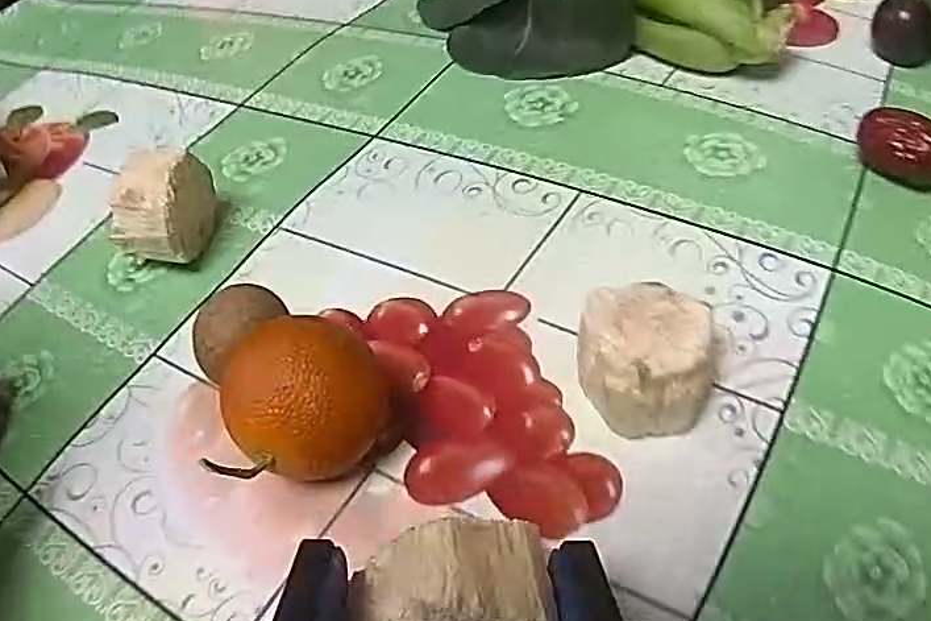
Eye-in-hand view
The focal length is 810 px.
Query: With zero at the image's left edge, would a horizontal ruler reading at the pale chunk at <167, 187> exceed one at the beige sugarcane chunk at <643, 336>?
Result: no
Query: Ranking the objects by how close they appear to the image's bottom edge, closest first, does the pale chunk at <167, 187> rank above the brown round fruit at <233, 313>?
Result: no
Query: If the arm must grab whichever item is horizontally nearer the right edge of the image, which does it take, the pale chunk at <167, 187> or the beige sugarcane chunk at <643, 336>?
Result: the beige sugarcane chunk
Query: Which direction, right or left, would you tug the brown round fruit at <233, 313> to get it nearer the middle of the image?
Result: right
